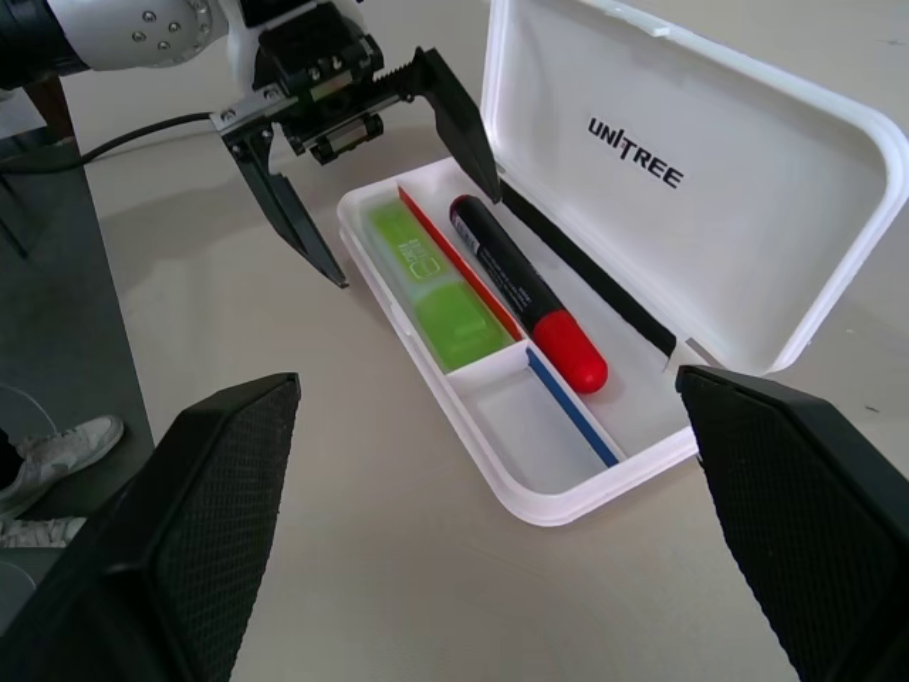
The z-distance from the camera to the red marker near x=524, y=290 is 9.3 in.
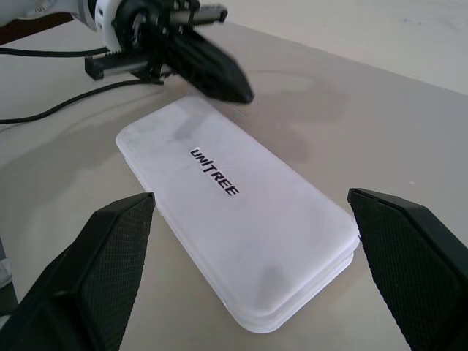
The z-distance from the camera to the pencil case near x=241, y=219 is 7.3 in.
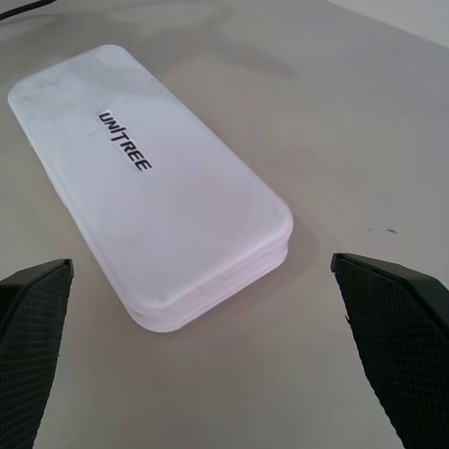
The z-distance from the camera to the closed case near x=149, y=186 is 7.2 in.
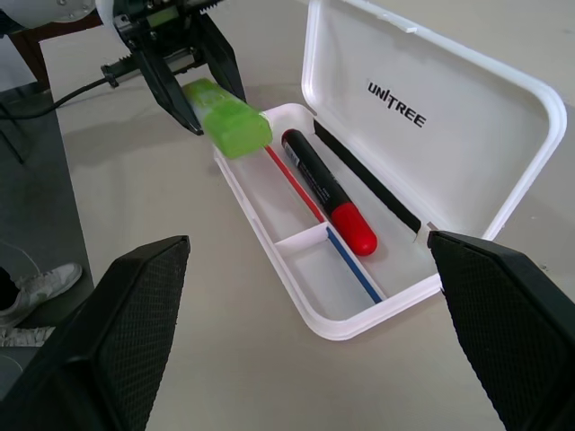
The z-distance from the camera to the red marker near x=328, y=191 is 9.3 in.
